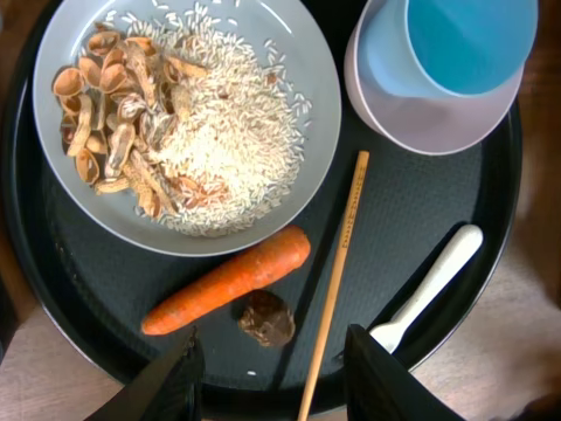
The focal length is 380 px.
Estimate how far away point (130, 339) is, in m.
0.27
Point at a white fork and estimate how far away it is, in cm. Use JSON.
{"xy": [428, 294], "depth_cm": 31.1}
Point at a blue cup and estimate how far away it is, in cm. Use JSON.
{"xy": [463, 41], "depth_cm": 20.9}
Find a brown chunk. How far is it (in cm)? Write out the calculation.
Position in the image: (267, 318)
Opposite edges: (245, 302), (291, 337)
Span in pixels = √((291 - 245)² + (337 - 302)²) = 58 px
Actual span ≈ 4.2 cm
Depth = focal length · actual span / span in pixels = 380 · 4.2 / 58 = 27.5 cm
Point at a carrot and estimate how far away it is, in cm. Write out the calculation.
Position in the image: (230, 281)
Opposite edges: (143, 331), (307, 239)
Span in pixels = √((307 - 143)² + (331 - 239)²) = 188 px
Actual span ≈ 13.0 cm
Depth = focal length · actual span / span in pixels = 380 · 13.0 / 188 = 26.3 cm
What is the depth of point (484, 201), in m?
0.31
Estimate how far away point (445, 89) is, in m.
0.20
